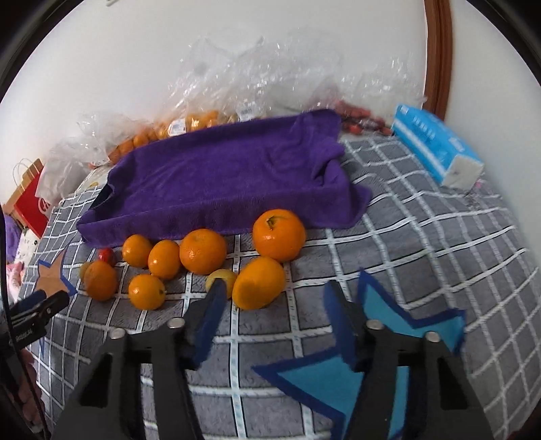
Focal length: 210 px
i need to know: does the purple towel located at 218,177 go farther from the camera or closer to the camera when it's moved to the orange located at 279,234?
Closer
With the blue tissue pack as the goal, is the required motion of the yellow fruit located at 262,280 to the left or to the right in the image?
Right
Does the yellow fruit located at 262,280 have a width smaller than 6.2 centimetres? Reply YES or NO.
YES
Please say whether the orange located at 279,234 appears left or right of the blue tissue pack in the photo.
Left
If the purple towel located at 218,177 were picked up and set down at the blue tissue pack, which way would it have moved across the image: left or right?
Right
